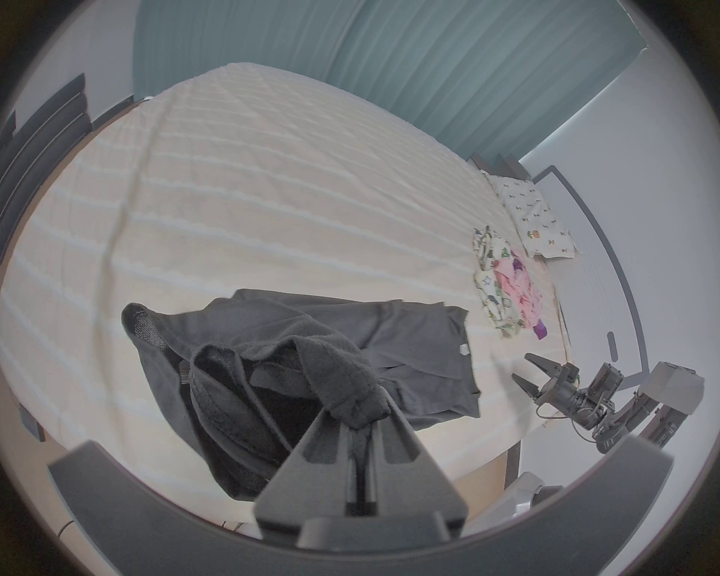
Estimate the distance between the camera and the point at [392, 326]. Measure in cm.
28.0 cm.
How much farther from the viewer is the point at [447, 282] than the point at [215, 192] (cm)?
15.7 cm.
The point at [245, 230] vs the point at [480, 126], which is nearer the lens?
The point at [245, 230].
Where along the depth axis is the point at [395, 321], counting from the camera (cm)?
28.5 cm.
